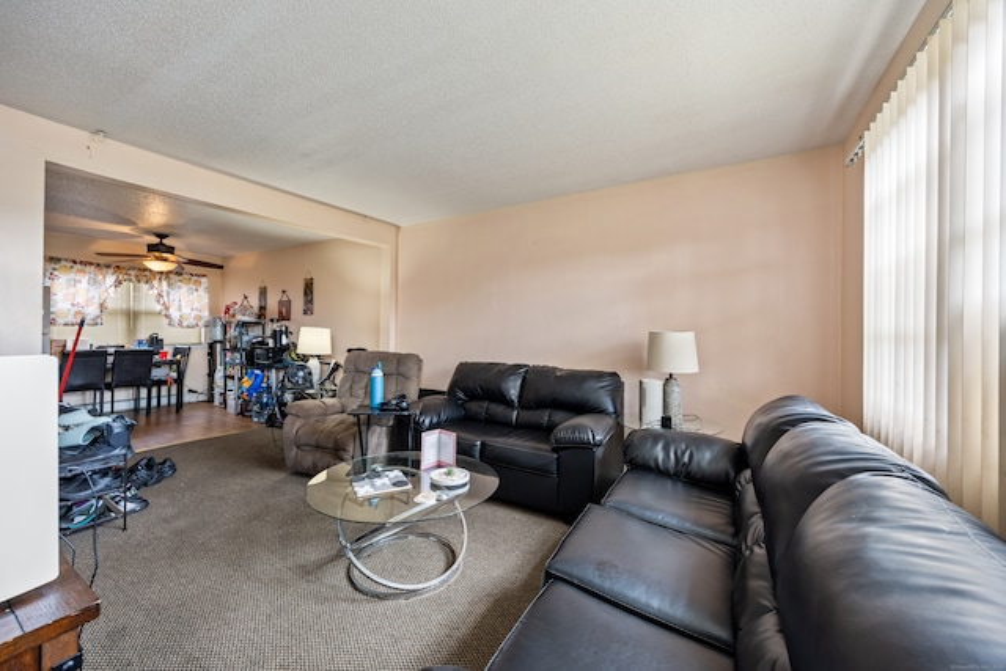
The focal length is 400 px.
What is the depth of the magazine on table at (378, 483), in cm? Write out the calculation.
Endpoints: (352, 488), (407, 477)
Physical span ~ 28.8 cm
Span in the image = sqrt((407 - 352)**2 + (488 - 477)**2) = 56 px
Depth = focal length * physical span / span in the image = 400 * 28.8 / 56 = 205.7 cm
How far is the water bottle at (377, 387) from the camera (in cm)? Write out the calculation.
Endpoints: (377, 362), (376, 408)
Physical span ~ 34.9 cm
Span in the image = sqrt((377 - 376)**2 + (408 - 362)**2) = 46 px
Depth = focal length * physical span / span in the image = 400 * 34.9 / 46 = 303.5 cm
